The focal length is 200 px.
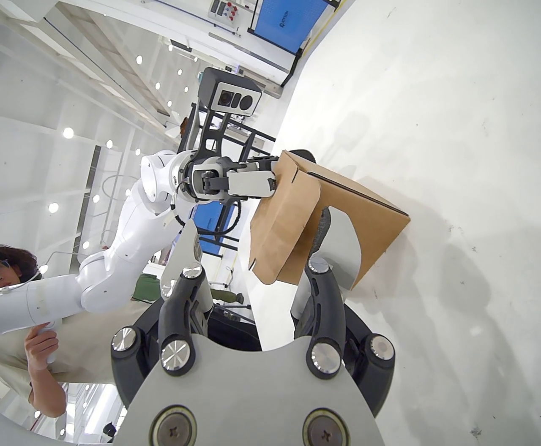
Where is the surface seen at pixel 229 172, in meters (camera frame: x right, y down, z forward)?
(-0.029, -0.041, 0.181)

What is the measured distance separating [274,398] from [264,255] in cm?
9.5

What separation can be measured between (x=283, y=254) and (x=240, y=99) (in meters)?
0.187

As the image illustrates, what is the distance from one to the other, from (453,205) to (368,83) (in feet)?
0.632

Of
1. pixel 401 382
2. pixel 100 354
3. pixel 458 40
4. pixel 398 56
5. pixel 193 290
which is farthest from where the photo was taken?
pixel 100 354

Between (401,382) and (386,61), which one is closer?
(401,382)

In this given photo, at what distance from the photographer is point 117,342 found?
65 mm

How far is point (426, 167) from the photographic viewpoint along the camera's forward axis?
0.428 ft

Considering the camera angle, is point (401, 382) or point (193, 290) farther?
point (401, 382)

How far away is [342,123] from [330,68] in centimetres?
18.0

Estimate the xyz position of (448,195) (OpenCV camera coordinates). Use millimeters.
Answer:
(111, -14, 111)

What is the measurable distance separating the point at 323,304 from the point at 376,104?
8.75 inches

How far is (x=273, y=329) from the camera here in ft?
0.864

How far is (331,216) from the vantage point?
0.103 meters

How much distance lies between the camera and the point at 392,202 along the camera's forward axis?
15.0 cm

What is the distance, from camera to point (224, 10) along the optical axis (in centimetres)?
267.1

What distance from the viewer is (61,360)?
0.575 m

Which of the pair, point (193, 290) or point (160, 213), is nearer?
point (193, 290)

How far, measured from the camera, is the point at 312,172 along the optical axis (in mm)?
132

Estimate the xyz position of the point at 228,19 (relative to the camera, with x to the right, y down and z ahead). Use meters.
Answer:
(-0.464, -2.889, 2.740)

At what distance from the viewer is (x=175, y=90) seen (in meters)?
4.486

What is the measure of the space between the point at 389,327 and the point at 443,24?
0.787 feet

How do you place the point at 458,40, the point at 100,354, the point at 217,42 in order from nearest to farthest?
1. the point at 458,40
2. the point at 100,354
3. the point at 217,42
